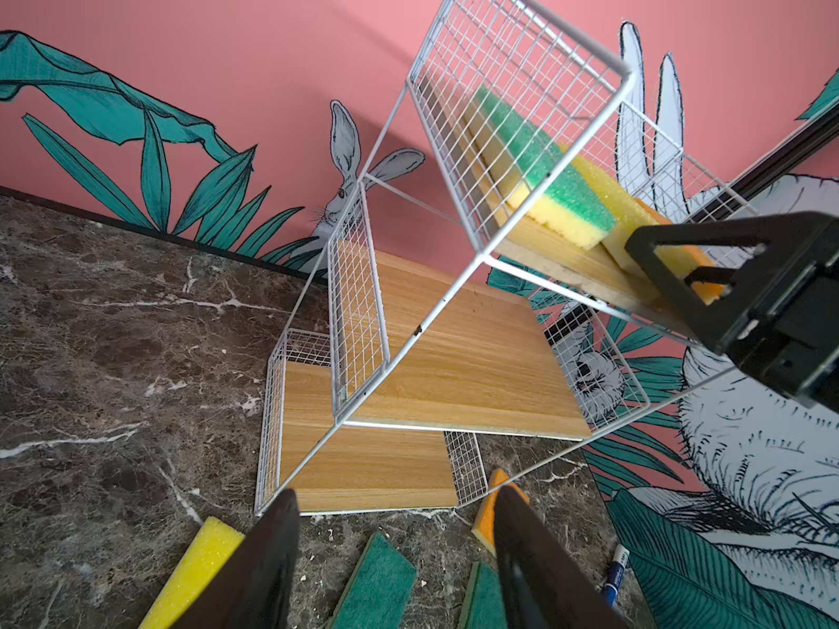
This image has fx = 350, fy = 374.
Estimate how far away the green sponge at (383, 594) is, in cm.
42.3
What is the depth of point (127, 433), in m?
0.40
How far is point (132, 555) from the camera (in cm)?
34.3
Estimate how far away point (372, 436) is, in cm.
53.3
